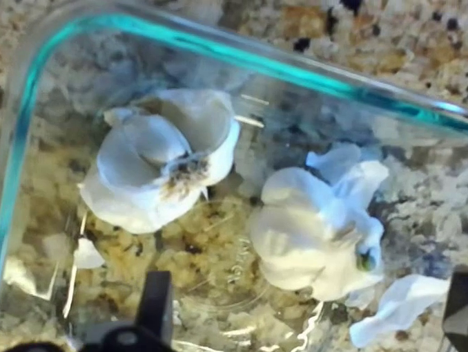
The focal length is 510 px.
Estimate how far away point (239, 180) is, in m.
0.215
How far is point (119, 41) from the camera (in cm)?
19.6
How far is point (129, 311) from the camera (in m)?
0.230
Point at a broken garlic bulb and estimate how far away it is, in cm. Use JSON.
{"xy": [316, 234], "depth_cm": 17.8}
